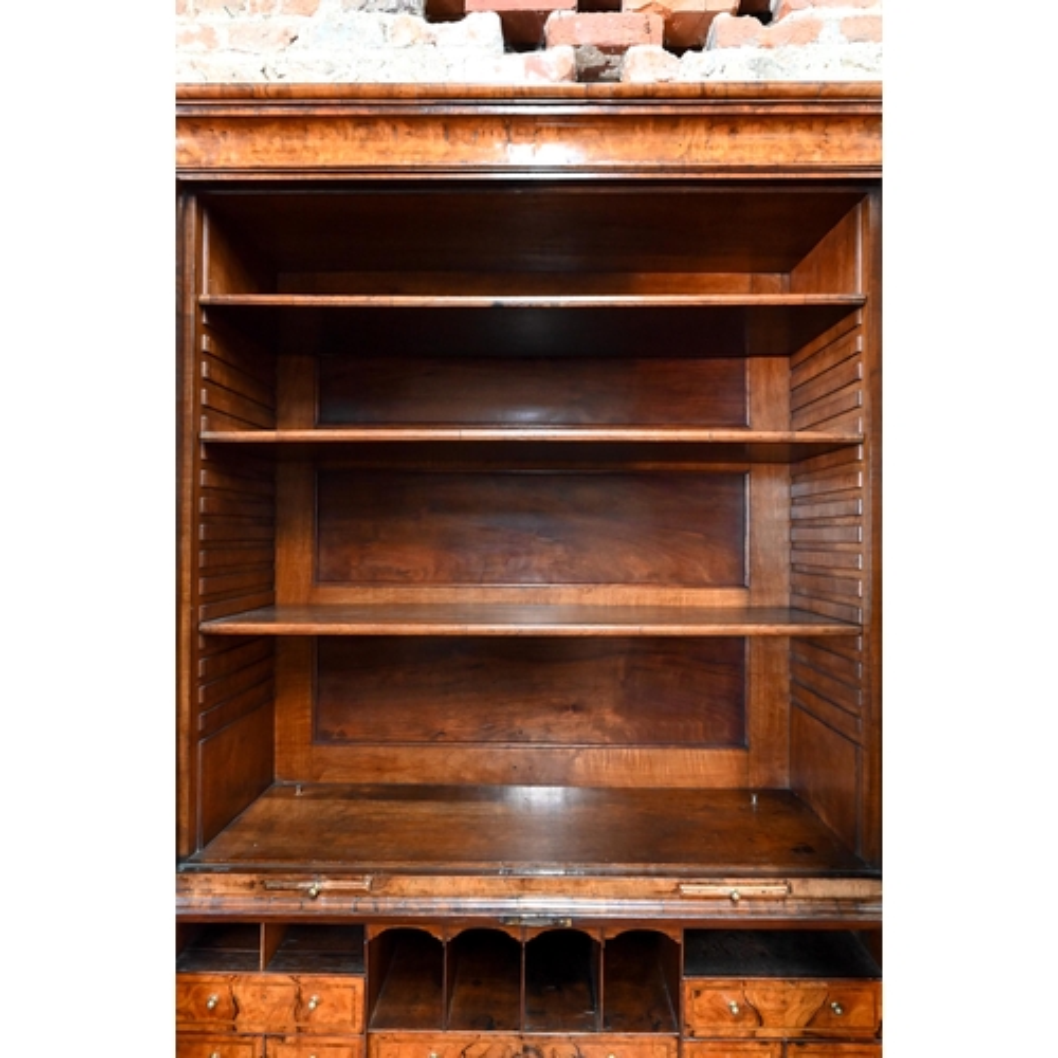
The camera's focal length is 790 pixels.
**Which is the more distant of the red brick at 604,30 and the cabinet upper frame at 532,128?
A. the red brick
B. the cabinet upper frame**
A

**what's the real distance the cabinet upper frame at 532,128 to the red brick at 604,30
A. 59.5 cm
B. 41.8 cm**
B

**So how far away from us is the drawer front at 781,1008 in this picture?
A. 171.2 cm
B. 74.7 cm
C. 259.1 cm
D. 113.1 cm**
D

